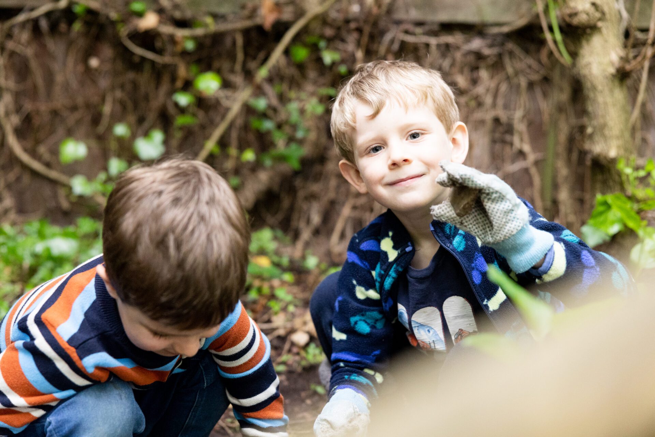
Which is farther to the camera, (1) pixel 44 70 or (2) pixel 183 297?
(1) pixel 44 70

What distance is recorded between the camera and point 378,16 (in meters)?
2.73

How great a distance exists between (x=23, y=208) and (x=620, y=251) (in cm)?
304

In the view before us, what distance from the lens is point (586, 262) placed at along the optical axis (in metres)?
1.25

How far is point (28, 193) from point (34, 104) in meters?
0.50

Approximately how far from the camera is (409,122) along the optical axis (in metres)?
1.45

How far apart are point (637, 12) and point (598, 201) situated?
0.88 meters

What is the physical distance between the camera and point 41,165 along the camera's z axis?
121 inches

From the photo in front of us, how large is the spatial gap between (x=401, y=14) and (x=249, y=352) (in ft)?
6.50

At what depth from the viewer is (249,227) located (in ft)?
3.87

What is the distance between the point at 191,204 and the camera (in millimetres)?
1064

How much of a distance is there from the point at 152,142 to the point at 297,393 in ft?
5.06

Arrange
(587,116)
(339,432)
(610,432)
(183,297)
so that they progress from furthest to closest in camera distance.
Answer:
(587,116) → (339,432) → (183,297) → (610,432)

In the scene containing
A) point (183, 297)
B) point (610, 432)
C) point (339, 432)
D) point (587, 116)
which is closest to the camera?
point (610, 432)

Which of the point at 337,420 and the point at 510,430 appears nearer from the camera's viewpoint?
the point at 510,430

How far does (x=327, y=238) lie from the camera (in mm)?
3000

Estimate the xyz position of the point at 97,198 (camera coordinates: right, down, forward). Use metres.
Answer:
(-1.24, -0.11, 2.99)

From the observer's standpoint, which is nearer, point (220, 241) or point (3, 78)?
point (220, 241)

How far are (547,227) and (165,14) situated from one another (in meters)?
2.28

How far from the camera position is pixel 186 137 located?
9.95ft

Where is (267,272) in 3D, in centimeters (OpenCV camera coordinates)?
(-28, 26, 262)

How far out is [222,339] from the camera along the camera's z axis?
4.55 feet

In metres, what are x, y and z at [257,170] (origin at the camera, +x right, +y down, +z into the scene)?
(-0.38, -0.26, 3.02)
